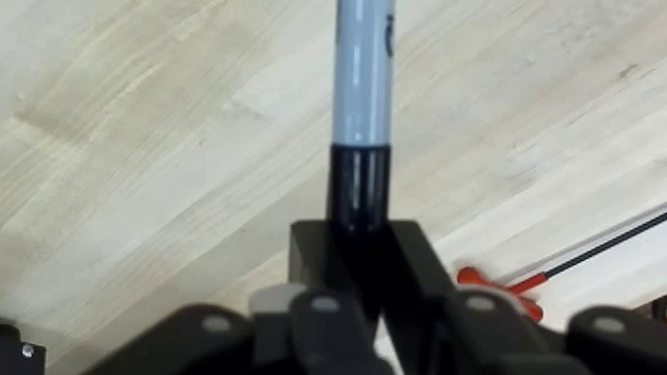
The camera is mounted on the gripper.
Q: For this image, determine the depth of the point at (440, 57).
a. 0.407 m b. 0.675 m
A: a
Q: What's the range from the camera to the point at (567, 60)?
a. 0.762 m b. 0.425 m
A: b
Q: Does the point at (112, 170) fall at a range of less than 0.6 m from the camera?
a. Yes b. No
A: a
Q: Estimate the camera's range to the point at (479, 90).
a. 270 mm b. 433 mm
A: b
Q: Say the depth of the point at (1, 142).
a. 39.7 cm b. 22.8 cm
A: a
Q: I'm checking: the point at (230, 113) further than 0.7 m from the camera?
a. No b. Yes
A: a
